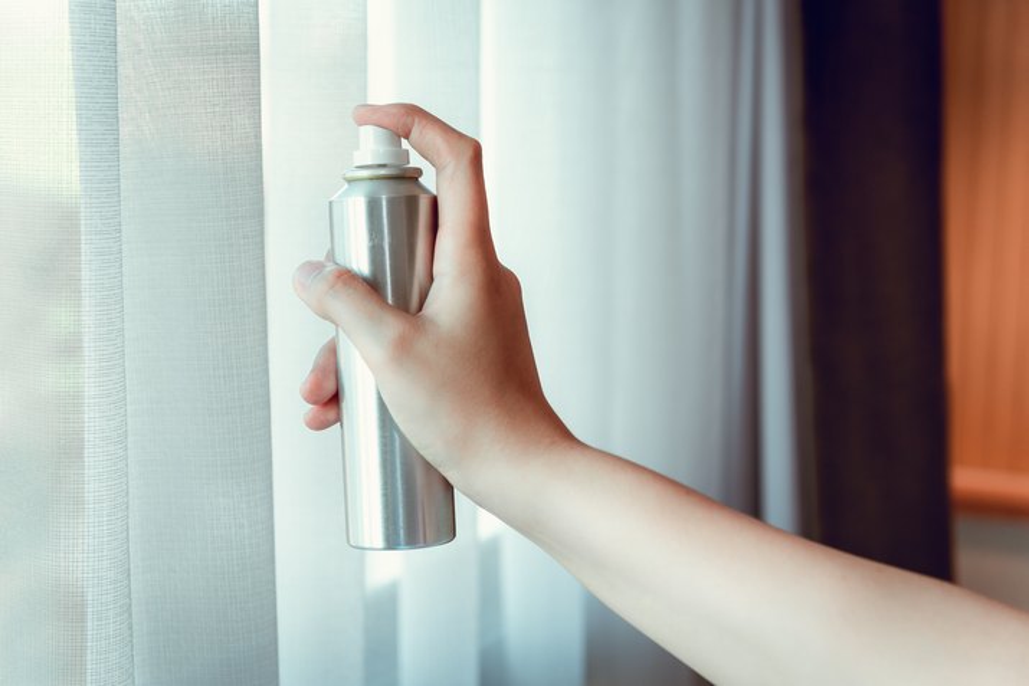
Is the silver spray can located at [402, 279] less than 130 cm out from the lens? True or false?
True.
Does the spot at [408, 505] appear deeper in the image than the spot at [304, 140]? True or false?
False.
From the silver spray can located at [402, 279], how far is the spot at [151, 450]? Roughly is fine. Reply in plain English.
Estimated: 16 cm.
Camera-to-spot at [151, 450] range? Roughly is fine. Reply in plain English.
Around 85 cm.
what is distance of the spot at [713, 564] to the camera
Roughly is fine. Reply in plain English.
Around 79 cm.
